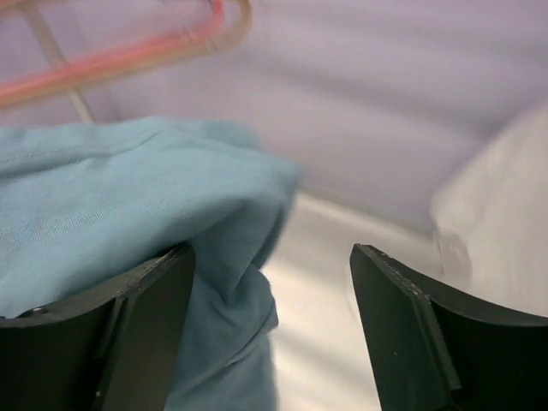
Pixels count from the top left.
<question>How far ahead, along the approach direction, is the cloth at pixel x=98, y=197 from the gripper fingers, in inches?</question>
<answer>0.6 in</answer>
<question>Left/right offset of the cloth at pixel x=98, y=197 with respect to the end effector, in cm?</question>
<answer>left by 7.5 cm</answer>
